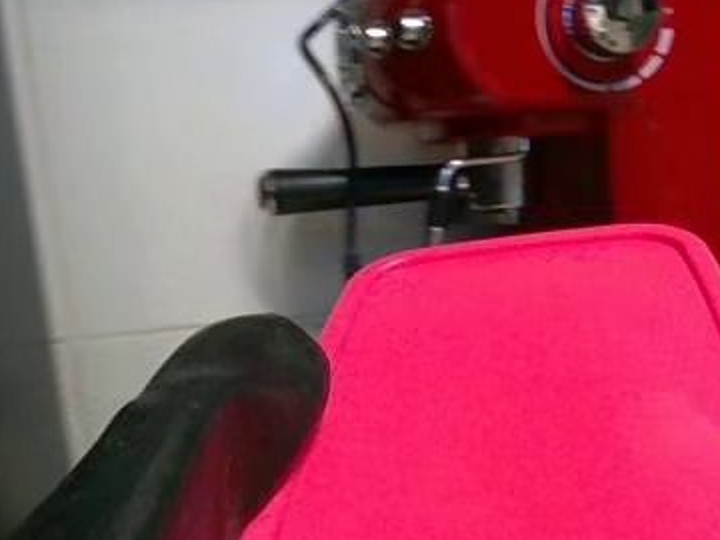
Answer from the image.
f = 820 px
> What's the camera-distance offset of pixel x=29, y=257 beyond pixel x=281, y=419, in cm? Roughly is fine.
47 centimetres
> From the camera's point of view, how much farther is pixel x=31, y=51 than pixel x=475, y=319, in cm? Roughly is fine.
48 centimetres
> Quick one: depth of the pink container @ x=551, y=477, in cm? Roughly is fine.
8 centimetres
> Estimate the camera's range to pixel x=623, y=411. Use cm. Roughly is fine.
9 centimetres
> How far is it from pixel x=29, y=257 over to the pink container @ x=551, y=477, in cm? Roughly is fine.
53 centimetres
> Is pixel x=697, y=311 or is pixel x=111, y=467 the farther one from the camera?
Pixel x=697, y=311
